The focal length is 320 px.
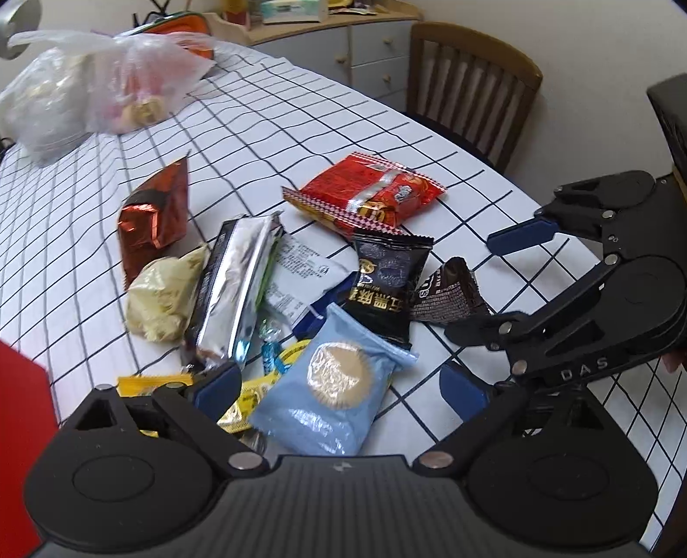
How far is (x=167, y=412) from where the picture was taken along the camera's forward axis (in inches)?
2.89

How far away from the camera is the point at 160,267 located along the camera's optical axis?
18.3 cm

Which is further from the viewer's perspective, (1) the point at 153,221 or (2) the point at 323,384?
(1) the point at 153,221

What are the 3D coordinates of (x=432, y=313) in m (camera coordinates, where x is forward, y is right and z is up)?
(0.201, 0.056, -0.022)

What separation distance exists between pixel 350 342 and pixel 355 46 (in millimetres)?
877

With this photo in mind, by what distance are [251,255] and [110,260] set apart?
0.551 feet

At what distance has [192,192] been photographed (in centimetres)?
29.1

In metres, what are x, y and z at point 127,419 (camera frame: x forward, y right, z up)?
(0.067, -0.058, -0.037)

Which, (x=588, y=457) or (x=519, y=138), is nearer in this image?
(x=588, y=457)

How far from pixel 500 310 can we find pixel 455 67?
89.9cm

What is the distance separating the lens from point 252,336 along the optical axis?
0.200 metres

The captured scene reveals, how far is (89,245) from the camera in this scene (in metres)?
0.260

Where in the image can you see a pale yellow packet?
(163, 298)

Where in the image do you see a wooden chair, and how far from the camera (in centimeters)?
(471, 90), 79.5 centimeters

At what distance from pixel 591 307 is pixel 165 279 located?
0.765 feet

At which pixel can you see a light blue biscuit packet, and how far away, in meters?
[332,389], 0.160 meters

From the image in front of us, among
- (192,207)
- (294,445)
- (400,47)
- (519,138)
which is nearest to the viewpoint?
(294,445)

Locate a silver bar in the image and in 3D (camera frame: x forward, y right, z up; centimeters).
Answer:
(235,285), at (19.2, -6.7, -0.4)

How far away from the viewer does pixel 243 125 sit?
363mm

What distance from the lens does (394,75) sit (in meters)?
0.884

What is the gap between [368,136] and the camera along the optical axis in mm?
340
